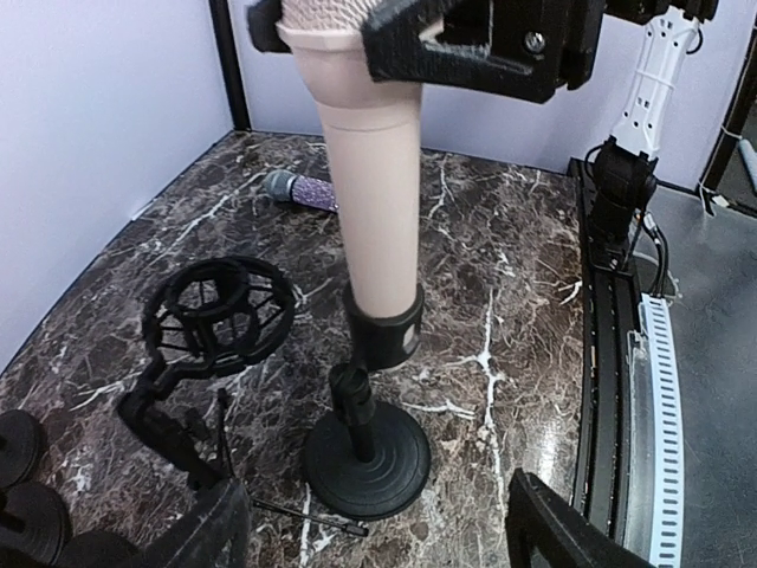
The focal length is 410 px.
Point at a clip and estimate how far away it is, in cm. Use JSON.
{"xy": [385, 335], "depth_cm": 20.3}
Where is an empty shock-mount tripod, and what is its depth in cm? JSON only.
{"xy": [219, 310], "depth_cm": 21.4}
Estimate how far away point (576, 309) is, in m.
0.45
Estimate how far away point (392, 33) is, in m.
0.08
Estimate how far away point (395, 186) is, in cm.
14.1
